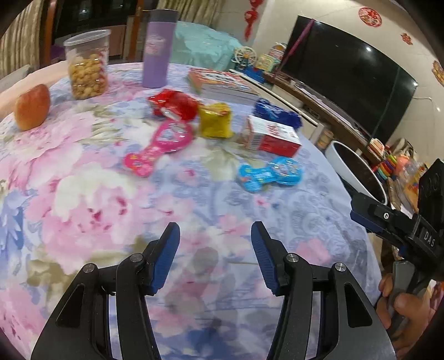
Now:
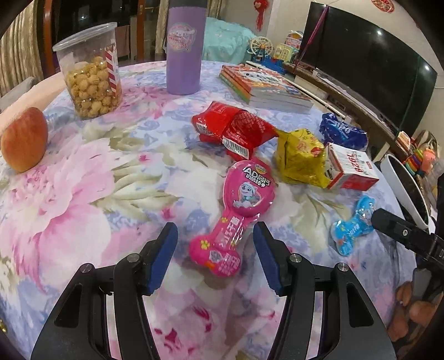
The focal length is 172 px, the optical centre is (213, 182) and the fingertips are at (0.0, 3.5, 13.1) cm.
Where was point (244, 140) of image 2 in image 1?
[179, 111]
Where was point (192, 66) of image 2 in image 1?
[161, 66]
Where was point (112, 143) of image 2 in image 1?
[95, 114]
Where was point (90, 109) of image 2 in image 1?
[83, 92]
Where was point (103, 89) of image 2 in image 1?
[94, 78]
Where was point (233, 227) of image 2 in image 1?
[152, 151]
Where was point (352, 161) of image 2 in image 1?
[271, 129]
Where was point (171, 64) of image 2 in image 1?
[146, 65]
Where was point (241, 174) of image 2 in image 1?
[166, 125]
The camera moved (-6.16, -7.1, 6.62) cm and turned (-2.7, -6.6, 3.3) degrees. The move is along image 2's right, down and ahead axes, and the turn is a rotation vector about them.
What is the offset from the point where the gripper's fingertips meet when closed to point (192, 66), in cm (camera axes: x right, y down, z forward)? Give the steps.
In image 1: (161, 66)
Lens distortion: too large to triangulate
Estimated depth: about 23.7 cm
Right of the camera: about -3.5 cm
Down from the camera: about -19.4 cm
Offset = (right, down, depth) - fingertips = (-3.5, -19.4, 23.7) - (0.0, 3.5, 13.1) = (-3.5, -22.9, 10.6) cm
Between the fingers? no
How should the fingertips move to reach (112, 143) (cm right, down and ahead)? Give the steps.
In image 1: (95, 114)
Lens distortion: too large to triangulate
Estimated depth: about 17.6 cm
Right of the camera: about -12.1 cm
Down from the camera: about -4.7 cm
Offset = (right, down, depth) - fingertips = (-12.1, -4.7, 17.6) - (0.0, 3.5, 13.1) = (-12.1, -8.2, 4.5) cm
Between the fingers? no
